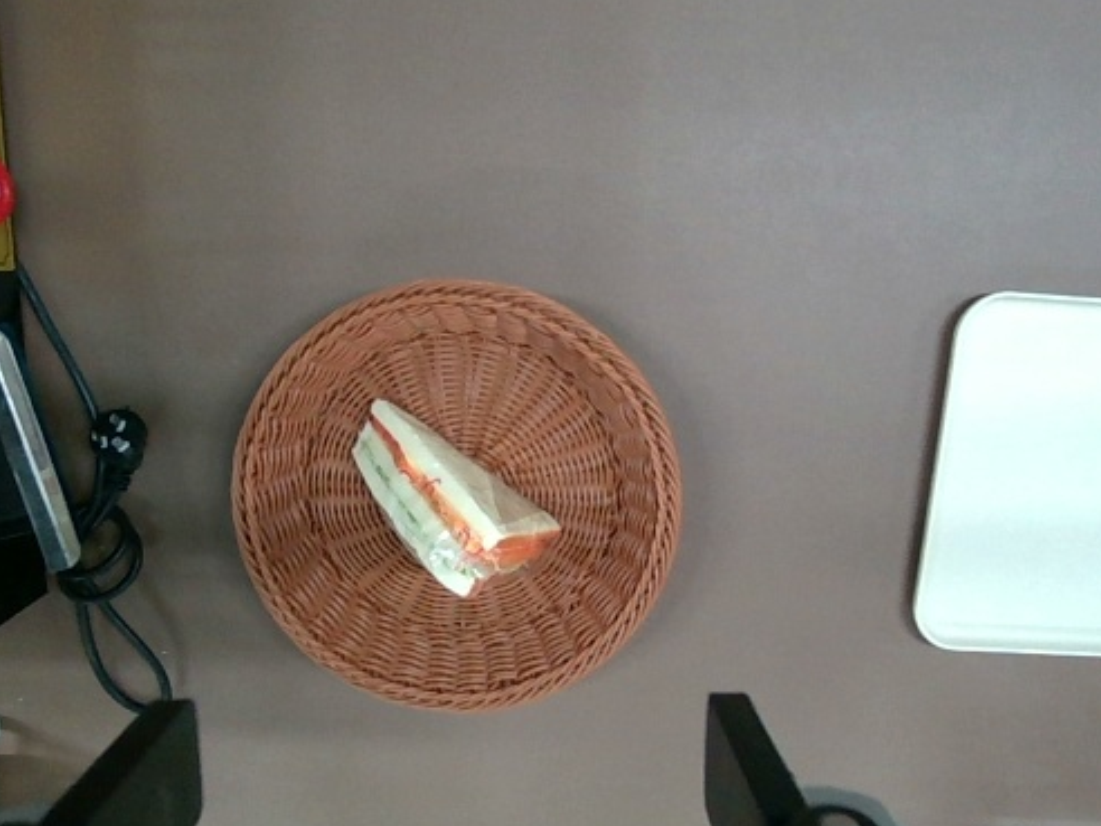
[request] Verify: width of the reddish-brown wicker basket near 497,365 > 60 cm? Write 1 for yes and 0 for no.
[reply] 0
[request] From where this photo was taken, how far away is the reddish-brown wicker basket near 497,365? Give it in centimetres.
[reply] roughly 59.4 cm
